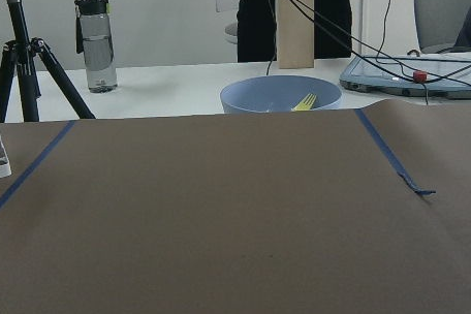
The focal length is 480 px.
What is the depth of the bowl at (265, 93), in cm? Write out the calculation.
Real size ≈ 19.6 cm
Edge pixels: (220, 95), (340, 91)
Size in pixels = √((340 − 220)² + (95 − 91)²) = 120 px
Depth = focal length × real size ÷ size in pixels = 480 × 19.6 ÷ 120 = 78.4 cm
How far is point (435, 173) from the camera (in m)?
0.489
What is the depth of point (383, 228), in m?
0.403
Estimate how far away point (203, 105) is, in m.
1.015
